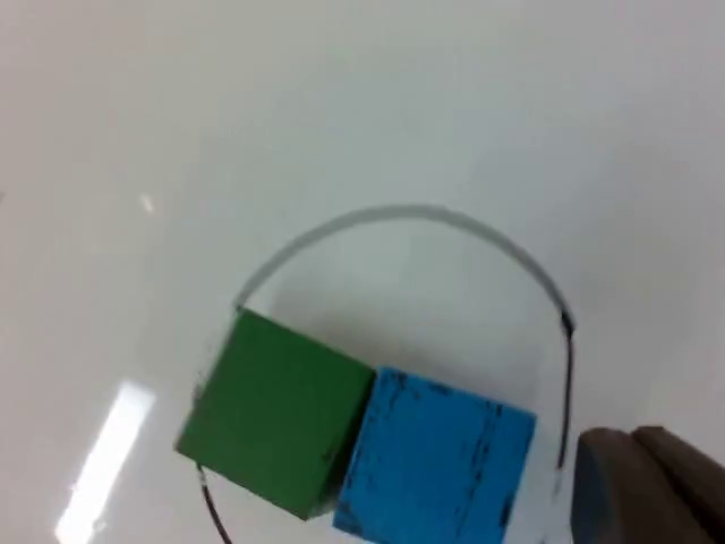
- What distance separates pixel (684, 460) from the camera?
A. 2.8 in B. 4.1 in
- B. 4.1 in
- Estimate how far from the lens pixel (230, 398) is.
A. 8.6 in B. 86.9 in C. 18.6 in D. 40.2 in
- A. 8.6 in
- Where along the depth axis is pixel (561, 409), counting from the camera?
A. 100.5 in B. 46.3 in C. 9.8 in D. 21.3 in
- C. 9.8 in
- Guess how far pixel (134, 459) is from the lens.
A. 5.9 in B. 10.8 in
- B. 10.8 in
